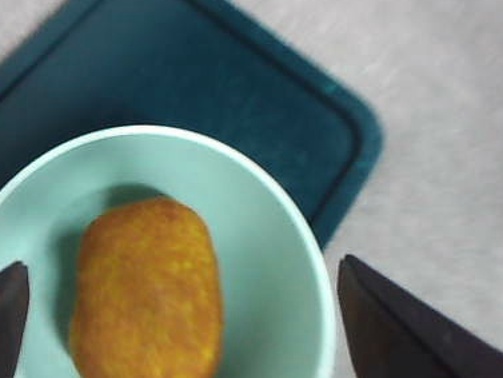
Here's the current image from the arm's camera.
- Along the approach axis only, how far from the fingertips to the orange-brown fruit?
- Approximately 60mm
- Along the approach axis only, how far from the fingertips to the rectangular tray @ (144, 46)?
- Approximately 183mm
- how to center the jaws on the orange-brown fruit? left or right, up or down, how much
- 14mm left / 56mm down
